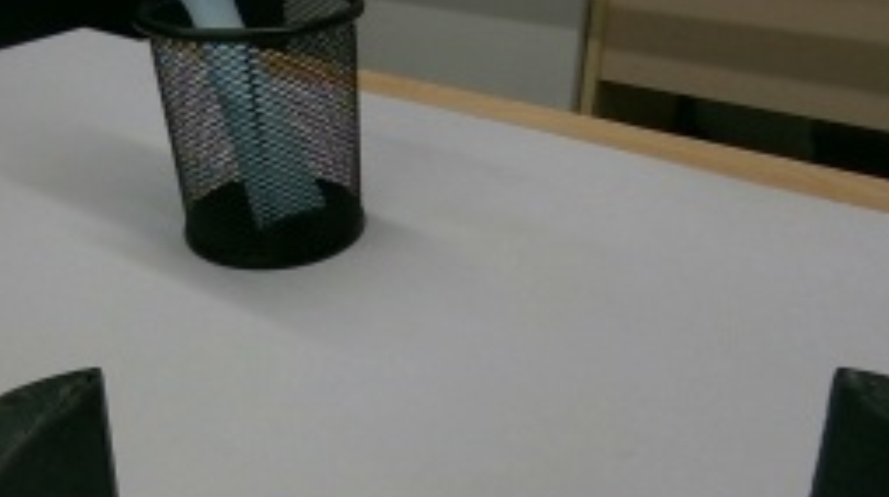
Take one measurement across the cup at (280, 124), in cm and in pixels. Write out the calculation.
Real size ≈ 7.7 cm
Edges: (166, 124), (358, 124)
Size in pixels = 358 - 166 = 192 px
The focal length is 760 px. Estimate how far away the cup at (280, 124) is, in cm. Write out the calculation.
Depth = focal length * real size / size in pixels = 760 * 7.7 / 192 = 30.5 cm
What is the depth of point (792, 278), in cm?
31.0
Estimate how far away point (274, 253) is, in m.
0.320
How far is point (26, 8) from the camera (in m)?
1.091
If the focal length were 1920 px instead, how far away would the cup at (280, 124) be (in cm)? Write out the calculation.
Depth = focal length * real size / size in pixels = 1920 * 7.7 / 192 = 77.0 cm
